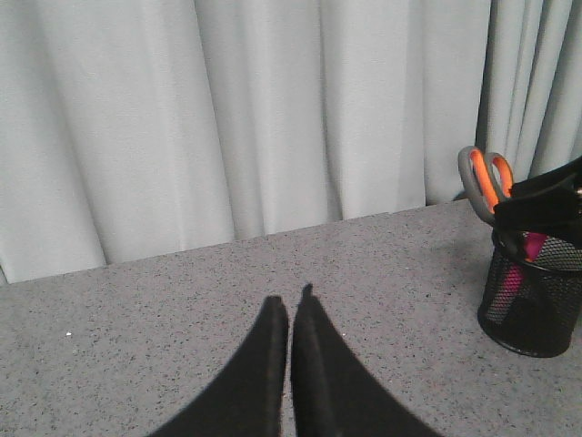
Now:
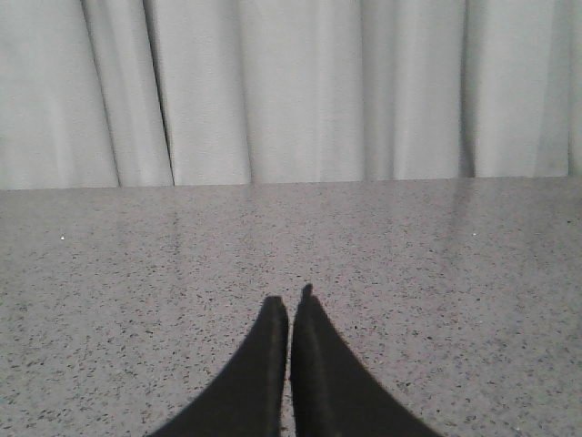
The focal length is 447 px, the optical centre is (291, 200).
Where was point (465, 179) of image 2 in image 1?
[334, 223]
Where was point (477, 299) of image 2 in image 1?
out of view
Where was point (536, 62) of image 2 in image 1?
[391, 109]
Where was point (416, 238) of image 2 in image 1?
hidden
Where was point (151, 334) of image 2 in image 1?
out of view
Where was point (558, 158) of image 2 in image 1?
[416, 190]
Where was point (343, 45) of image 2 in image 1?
[189, 115]
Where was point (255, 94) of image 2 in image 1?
[92, 166]
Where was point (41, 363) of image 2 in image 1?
out of view
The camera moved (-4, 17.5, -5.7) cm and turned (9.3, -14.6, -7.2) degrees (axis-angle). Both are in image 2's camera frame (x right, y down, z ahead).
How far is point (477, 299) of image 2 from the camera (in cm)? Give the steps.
Same point in image 1: out of view, so can't triangulate
Depth by eye ~ 32.6 cm
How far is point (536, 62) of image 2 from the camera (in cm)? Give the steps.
Same point in image 1: (391, 109)
Lens distortion: small
With the camera's turn undone = (391, 109) rotated by (-9.3, 14.6, 7.2) degrees = (525, 200)
Parallax in y = 200 - 62 = 138 px
Pixels from centre = 200 - 200 = 0 px
Depth = (focal length * move down - pixels from centre * move ahead) / parallax = (447 * 17.5 - 0 * (-5.7)) / 138 = (7822.5 - 0) / 138 = 7822.5 / 138 = 56.7 cm
